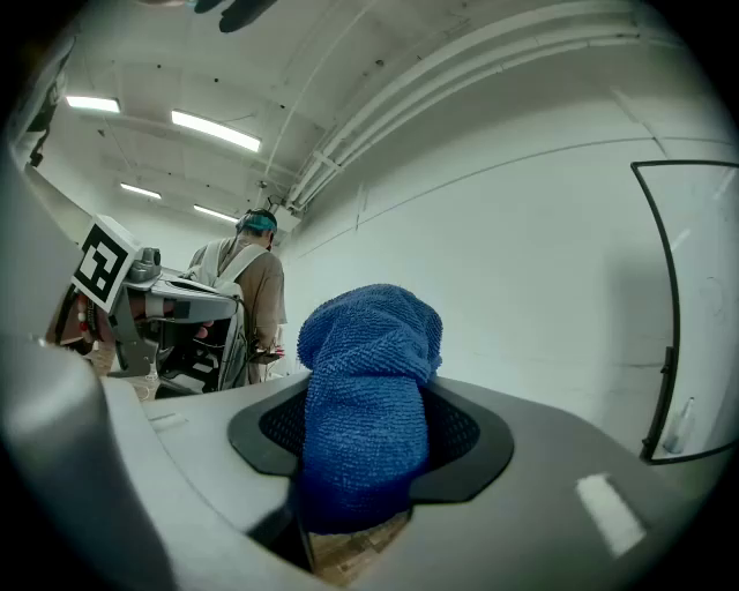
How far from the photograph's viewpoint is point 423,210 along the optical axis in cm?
117.0

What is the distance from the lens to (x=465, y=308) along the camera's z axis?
82.7 cm

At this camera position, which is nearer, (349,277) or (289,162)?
(349,277)

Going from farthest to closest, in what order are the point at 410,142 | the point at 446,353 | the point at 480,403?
1. the point at 410,142
2. the point at 446,353
3. the point at 480,403

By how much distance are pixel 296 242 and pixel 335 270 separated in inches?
81.90

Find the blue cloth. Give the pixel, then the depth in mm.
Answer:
(370,369), 72 mm

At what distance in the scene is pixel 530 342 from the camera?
570 mm

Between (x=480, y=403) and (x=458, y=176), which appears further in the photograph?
(x=458, y=176)

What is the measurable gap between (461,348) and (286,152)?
127.80 inches

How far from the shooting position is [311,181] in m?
2.017

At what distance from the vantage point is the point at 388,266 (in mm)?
1315

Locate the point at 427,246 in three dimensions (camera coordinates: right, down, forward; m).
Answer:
(0.365, -0.271, 1.082)

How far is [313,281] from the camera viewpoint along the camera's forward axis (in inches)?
91.65

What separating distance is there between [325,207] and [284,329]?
7.335 feet

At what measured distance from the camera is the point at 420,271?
1085mm

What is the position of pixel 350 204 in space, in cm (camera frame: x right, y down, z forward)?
(-25.7, -102.4, 201.2)

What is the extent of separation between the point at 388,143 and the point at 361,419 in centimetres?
242.8

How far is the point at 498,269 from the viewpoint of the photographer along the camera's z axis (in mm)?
740
